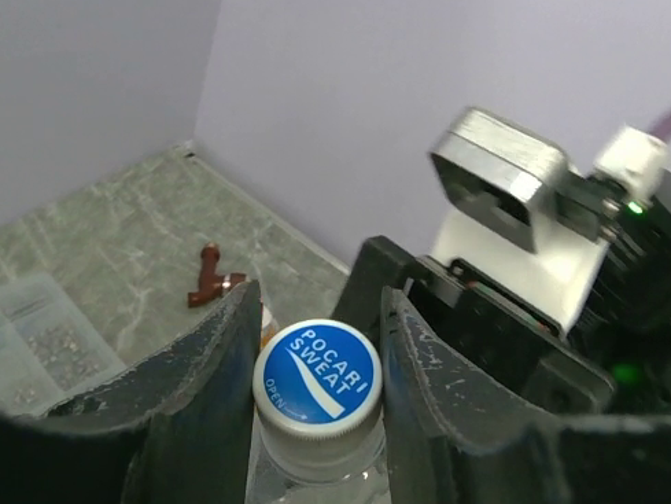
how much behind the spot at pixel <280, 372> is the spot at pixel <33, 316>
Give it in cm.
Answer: 53.7 centimetres
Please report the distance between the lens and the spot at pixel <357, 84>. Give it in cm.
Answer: 81.6 centimetres
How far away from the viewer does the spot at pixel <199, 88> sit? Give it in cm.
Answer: 95.5 centimetres
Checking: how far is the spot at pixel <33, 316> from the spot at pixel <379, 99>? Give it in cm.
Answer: 50.7 centimetres
